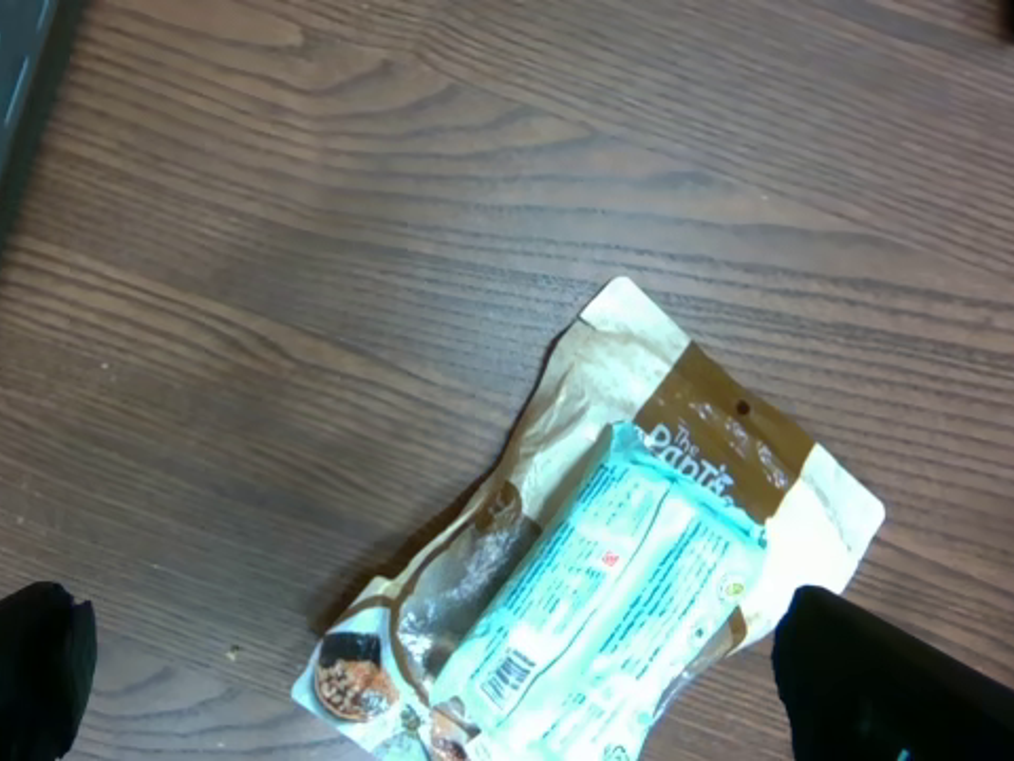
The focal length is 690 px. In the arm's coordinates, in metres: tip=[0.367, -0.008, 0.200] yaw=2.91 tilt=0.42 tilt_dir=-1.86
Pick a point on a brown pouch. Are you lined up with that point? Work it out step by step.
Brown pouch: at (693, 392)
Going straight down, the gripper lands at: (394, 441)
Error right in the image ≈ 0.125 m
Error up in the image ≈ 0.024 m
Image right, in the arm's axes = (cos(yaw), sin(yaw)) = (cos(2.91), sin(2.91)) = (-0.973, 0.230)
Image up, in the arm's axes = (-sin(yaw), cos(yaw)) = (-0.230, -0.973)
Move = error right * image right + error up * image up = 0.125 * (-0.973, 0.230) + 0.024 * (-0.230, -0.973) = (-0.127, 0.005) m
Goal = tip + move = (0.367, -0.008) + (-0.127, 0.005) = (0.240, -0.003) m
Length of the move = sqrt((-0.127)^2 + 0.005^2) = 0.127 m
Lined up (within 0.02 m)? 0.127 >= 0.02, so no
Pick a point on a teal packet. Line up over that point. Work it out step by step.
Teal packet: at (620, 592)
Going straight down, the gripper lands at: (394, 441)
Error right in the image ≈ 0.083 m
Error up in the image ≈ -0.048 m
Image right, in the arm's axes = (cos(yaw), sin(yaw)) = (cos(2.91), sin(2.91)) = (-0.973, 0.230)
Image up, in the arm's axes = (-sin(yaw), cos(yaw)) = (-0.230, -0.973)
Move = error right * image right + error up * image up = 0.083 * (-0.973, 0.230) + (-0.048) * (-0.230, -0.973) = (-0.070, 0.066) m
Goal = tip + move = (0.367, -0.008) + (-0.070, 0.066) = (0.297, 0.058) m
Length of the move = sqrt((-0.070)^2 + 0.066^2) = 0.096 m
Already lined up (within 0.02 m)? 0.096 >= 0.02, so no
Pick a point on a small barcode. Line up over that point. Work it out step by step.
Small barcode: at (514, 677)
Going straight down, the gripper lands at: (394, 441)
Error right in the image ≈ 0.045 m
Error up in the image ≈ -0.081 m
Image right, in the arm's axes = (cos(yaw), sin(yaw)) = (cos(2.91), sin(2.91)) = (-0.973, 0.230)
Image up, in the arm's axes = (-sin(yaw), cos(yaw)) = (-0.230, -0.973)
Move = error right * image right + error up * image up = 0.045 * (-0.973, 0.230) + (-0.081) * (-0.230, -0.973) = (-0.025, 0.089) m
Goal = tip + move = (0.367, -0.008) + (-0.025, 0.089) = (0.342, 0.081) m
Length of the move = sqrt((-0.025)^2 + 0.089^2) = 0.092 m
Already lined up (within 0.02 m)? 0.092 >= 0.02, so no
